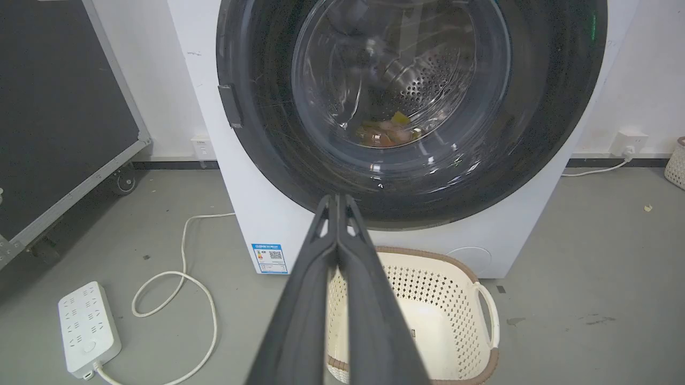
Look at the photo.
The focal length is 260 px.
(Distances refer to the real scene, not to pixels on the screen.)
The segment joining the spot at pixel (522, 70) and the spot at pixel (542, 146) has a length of 4 inches.
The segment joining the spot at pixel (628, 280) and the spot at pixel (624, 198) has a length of 16 inches.
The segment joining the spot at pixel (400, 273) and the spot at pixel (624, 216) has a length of 33 inches.
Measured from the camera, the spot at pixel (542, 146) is 14 inches away.
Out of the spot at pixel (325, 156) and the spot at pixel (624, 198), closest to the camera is the spot at pixel (325, 156).
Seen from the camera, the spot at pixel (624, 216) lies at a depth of 32 inches.
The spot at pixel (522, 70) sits 13 inches from the camera.
